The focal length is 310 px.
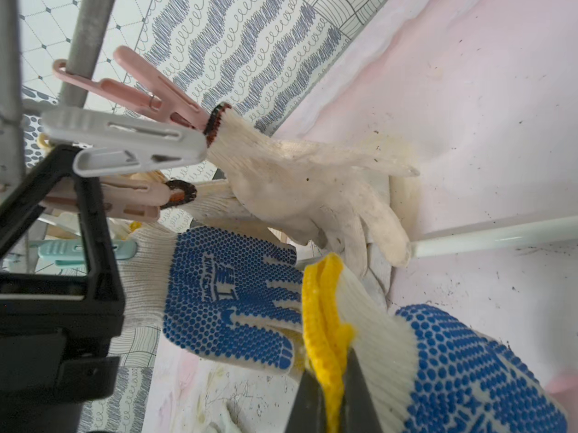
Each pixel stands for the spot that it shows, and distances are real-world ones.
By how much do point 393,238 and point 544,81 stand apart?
162mm

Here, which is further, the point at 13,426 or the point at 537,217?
the point at 537,217

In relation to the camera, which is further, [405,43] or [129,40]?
[129,40]

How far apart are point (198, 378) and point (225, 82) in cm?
50.6

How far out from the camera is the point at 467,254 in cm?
23.1

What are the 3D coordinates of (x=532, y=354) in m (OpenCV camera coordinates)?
(0.153, 0.081, 0.183)

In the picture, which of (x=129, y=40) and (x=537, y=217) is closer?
(x=537, y=217)

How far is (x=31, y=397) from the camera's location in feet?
0.428

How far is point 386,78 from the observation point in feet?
1.204

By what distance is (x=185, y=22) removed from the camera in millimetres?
483

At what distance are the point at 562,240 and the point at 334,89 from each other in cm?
36.6

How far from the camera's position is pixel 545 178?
19.4 centimetres

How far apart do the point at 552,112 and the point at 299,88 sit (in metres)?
0.445

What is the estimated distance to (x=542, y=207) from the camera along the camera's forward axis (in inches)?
7.60

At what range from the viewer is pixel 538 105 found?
0.208 metres

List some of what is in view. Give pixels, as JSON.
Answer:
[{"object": "teal peg", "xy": [56, 248]}, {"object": "pale grey peg", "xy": [129, 143]}, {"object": "cream glove", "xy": [305, 186]}, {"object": "blue-dotted glove", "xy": [229, 297]}, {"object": "pink peg", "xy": [136, 95]}]

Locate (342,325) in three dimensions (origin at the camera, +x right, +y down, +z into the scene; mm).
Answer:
(17, 30, 95)

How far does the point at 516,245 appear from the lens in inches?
7.93
